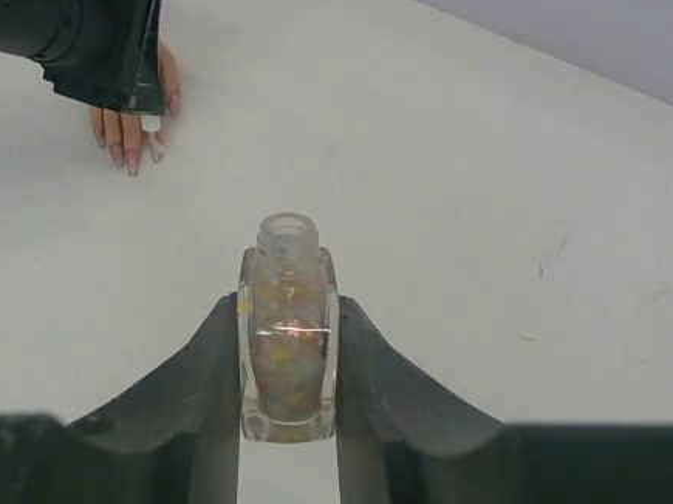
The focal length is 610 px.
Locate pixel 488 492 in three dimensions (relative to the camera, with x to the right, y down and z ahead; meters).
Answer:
(0.009, 0.015, 0.038)

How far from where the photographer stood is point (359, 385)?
9.3 cm

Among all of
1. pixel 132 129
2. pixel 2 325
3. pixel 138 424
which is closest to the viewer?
pixel 138 424

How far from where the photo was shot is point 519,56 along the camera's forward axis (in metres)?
0.682

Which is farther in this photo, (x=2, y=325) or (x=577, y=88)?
(x=577, y=88)

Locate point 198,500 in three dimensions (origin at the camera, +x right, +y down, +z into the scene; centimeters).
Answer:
(-1.8, 3.2, 7.6)

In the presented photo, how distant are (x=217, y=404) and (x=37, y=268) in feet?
1.433

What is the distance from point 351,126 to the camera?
59.4 centimetres

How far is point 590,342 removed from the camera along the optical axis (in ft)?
1.655

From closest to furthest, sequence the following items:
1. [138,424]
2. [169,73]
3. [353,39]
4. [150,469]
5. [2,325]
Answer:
1. [150,469]
2. [138,424]
3. [2,325]
4. [169,73]
5. [353,39]

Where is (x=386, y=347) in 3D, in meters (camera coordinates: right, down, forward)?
(0.009, 0.017, 0.110)

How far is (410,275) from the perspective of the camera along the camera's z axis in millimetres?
513

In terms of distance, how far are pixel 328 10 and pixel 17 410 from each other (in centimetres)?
52.2

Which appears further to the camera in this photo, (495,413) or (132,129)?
(132,129)

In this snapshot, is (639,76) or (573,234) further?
(639,76)

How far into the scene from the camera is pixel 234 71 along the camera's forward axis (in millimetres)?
613

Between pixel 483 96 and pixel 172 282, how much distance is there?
1.242ft

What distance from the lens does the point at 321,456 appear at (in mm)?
424

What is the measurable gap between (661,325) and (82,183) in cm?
51.0

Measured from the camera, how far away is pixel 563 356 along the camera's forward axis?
1.621 feet

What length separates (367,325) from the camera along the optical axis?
0.122 m

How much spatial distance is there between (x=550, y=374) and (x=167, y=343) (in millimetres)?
297

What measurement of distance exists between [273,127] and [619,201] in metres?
0.338
